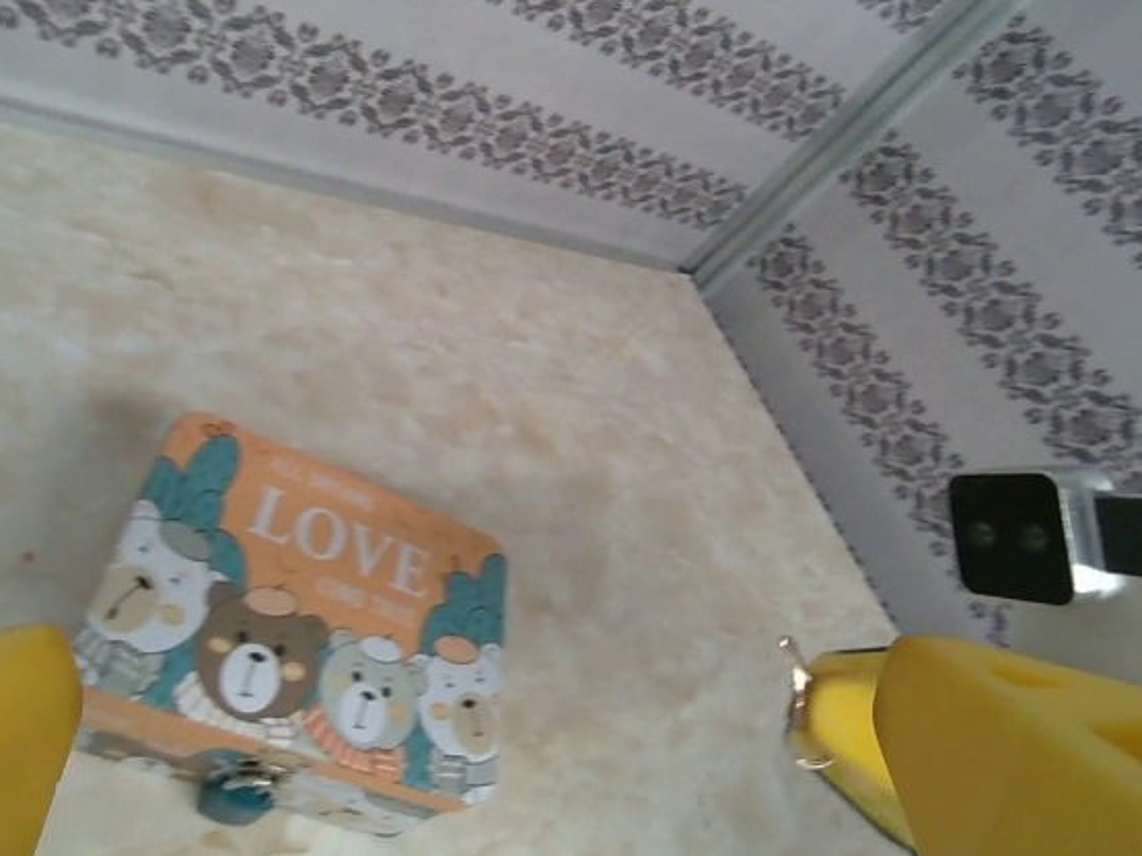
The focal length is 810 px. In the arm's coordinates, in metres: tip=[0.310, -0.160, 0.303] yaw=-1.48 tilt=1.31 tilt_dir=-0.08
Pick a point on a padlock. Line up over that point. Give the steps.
Padlock: at (237, 787)
Spot straight below the gripper: below the picture
Offset right in the picture ≈ 0.054 m
Offset up in the picture ≈ 0.071 m
Picture right, in the arm's axes = (cos(yaw), sin(yaw)) = (cos(-1.48), sin(-1.48)) = (0.091, -0.996)
Picture up, in the arm's axes = (-sin(yaw), cos(yaw)) = (0.996, 0.091)
Move = offset right · picture right + offset up · picture up = 0.054 · (0.091, -0.996) + 0.071 · (0.996, 0.091) = (0.076, -0.047) m
Goal = tip + move = (0.310, -0.160) + (0.076, -0.047) = (0.386, -0.207) m
Length of the move = √(0.076² + (-0.047)²) = 0.089 m
Already lined up (within 0.02 m)? 0.089 ≥ 0.02, so no
